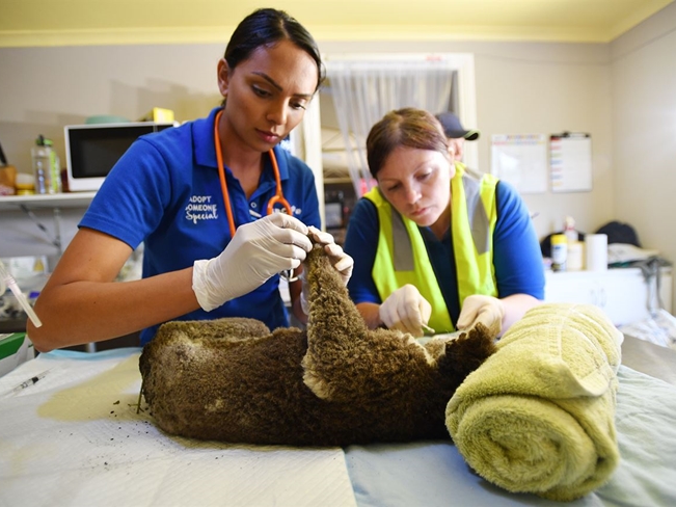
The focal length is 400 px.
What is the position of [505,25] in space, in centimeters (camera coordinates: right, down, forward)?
(118, -161, 280)

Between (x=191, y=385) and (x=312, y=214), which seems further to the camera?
(x=312, y=214)

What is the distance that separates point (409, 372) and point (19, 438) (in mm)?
607

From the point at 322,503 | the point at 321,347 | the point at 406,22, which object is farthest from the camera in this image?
the point at 406,22

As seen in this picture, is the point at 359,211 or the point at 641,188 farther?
the point at 641,188

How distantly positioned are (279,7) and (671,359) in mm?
2538

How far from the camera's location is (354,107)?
2.86 m

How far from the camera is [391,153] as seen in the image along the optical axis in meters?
1.09

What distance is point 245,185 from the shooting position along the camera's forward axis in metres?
1.03

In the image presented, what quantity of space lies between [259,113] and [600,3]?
2731mm

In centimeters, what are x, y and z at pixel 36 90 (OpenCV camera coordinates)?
(-194, -105, 255)

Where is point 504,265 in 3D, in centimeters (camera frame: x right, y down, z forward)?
(49, 4, 117)

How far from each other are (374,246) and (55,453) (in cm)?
93

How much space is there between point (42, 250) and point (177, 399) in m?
2.62

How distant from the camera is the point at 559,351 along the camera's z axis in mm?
475

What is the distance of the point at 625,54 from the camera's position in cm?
279

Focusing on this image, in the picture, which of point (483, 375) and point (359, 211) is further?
point (359, 211)

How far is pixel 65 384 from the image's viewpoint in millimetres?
869

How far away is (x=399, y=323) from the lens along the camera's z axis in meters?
0.92

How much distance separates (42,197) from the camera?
2.23 metres

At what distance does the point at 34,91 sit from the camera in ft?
8.37

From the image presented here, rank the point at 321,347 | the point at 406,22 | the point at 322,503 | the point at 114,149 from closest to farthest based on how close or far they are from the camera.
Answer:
the point at 322,503
the point at 321,347
the point at 114,149
the point at 406,22

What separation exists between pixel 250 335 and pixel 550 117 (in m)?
3.05
